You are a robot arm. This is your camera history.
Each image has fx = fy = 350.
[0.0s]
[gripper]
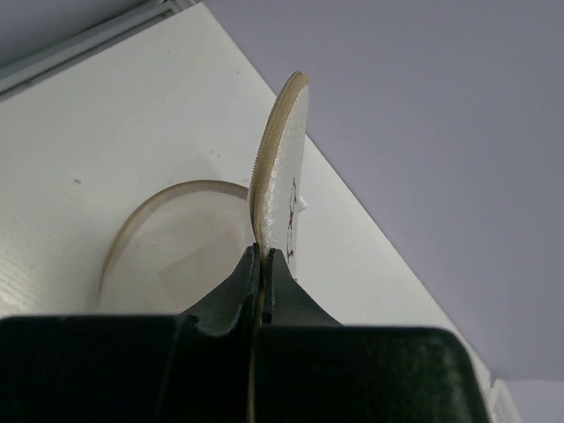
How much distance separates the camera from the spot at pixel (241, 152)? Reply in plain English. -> The image puts the spot at pixel (241, 152) at a depth of 51.3 cm.
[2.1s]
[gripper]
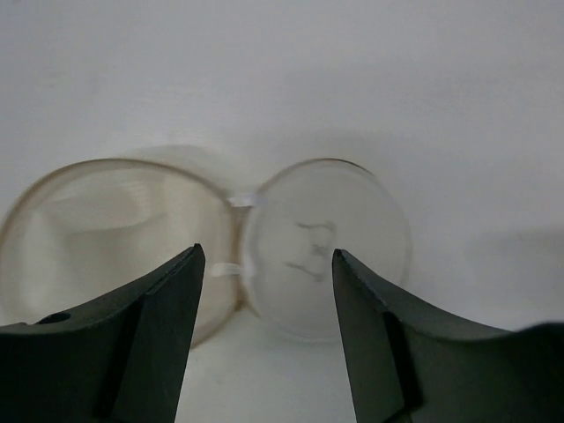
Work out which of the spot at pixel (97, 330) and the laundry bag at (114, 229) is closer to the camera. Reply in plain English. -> The spot at pixel (97, 330) and the laundry bag at (114, 229) differ in depth, and the closer of them is the spot at pixel (97, 330).
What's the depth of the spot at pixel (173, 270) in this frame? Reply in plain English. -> The distance between the lens and the spot at pixel (173, 270) is 11.4 cm.
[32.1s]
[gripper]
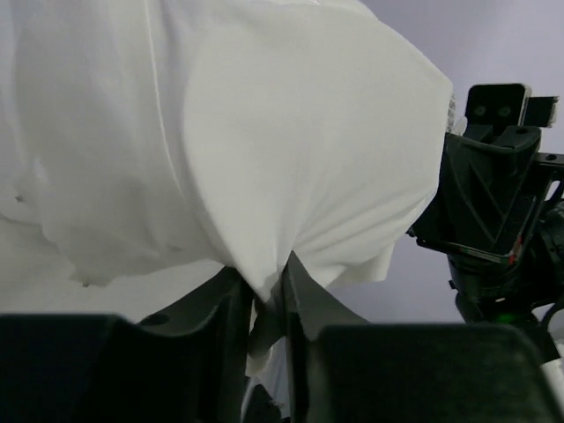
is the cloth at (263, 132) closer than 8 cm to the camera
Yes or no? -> no
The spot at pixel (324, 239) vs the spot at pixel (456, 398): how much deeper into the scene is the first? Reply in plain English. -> The depth of the spot at pixel (324, 239) exceeds that of the spot at pixel (456, 398) by 11.1 cm.
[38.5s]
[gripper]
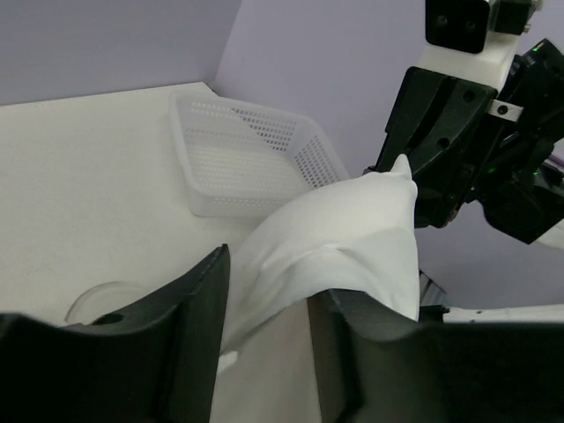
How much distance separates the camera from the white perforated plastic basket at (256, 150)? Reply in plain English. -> From the lens, the white perforated plastic basket at (256, 150) is about 79.0 cm away.
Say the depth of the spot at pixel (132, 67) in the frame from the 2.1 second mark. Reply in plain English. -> The spot at pixel (132, 67) in the frame from the 2.1 second mark has a depth from the camera of 32.0 cm.
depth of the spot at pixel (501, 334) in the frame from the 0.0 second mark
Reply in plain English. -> Seen from the camera, the spot at pixel (501, 334) in the frame from the 0.0 second mark lies at a depth of 81.2 cm.
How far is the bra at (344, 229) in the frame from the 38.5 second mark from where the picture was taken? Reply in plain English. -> The bra at (344, 229) in the frame from the 38.5 second mark lies at roughly 14.3 cm from the camera.
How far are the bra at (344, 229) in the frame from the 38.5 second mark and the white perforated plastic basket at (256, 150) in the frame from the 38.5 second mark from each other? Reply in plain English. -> The segment joining the bra at (344, 229) in the frame from the 38.5 second mark and the white perforated plastic basket at (256, 150) in the frame from the 38.5 second mark has a length of 66.9 cm.
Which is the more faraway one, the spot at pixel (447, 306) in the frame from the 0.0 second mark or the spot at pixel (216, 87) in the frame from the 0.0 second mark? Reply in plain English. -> Of the spot at pixel (447, 306) in the frame from the 0.0 second mark and the spot at pixel (216, 87) in the frame from the 0.0 second mark, the more distant from the viewpoint is the spot at pixel (447, 306) in the frame from the 0.0 second mark.
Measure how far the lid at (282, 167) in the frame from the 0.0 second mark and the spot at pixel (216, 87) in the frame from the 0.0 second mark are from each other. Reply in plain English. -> Taking depth into account, the lid at (282, 167) in the frame from the 0.0 second mark and the spot at pixel (216, 87) in the frame from the 0.0 second mark are 41.7 cm apart.
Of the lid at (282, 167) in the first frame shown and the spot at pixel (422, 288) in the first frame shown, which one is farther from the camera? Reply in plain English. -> Of the pair the spot at pixel (422, 288) in the first frame shown and the lid at (282, 167) in the first frame shown, the one farther out is the spot at pixel (422, 288) in the first frame shown.
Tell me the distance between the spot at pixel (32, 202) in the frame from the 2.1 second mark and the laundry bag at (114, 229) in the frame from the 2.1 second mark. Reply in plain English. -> The direct distance between the spot at pixel (32, 202) in the frame from the 2.1 second mark and the laundry bag at (114, 229) in the frame from the 2.1 second mark works out to 6.1 cm.
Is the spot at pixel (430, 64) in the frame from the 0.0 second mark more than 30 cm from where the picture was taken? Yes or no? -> yes
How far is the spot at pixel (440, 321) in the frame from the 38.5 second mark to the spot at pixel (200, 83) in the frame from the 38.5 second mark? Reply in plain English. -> distance from the spot at pixel (440, 321) in the frame from the 38.5 second mark to the spot at pixel (200, 83) in the frame from the 38.5 second mark is roughly 77.6 cm
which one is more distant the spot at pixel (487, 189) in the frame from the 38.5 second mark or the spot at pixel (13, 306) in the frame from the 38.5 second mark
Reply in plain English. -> Of the spot at pixel (487, 189) in the frame from the 38.5 second mark and the spot at pixel (13, 306) in the frame from the 38.5 second mark, the more remote from the camera is the spot at pixel (13, 306) in the frame from the 38.5 second mark.
